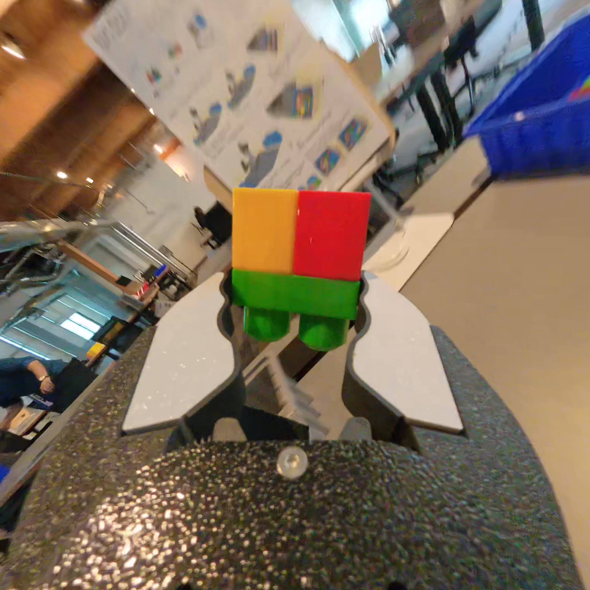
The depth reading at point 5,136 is 9.9 ft.
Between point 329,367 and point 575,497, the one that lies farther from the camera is point 329,367.
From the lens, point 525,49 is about 7.6 ft away.
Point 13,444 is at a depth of 9.4 ft.
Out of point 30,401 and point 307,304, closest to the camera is point 307,304.
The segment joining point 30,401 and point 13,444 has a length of 1.7 ft.
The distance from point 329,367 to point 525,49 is 12.2 ft.
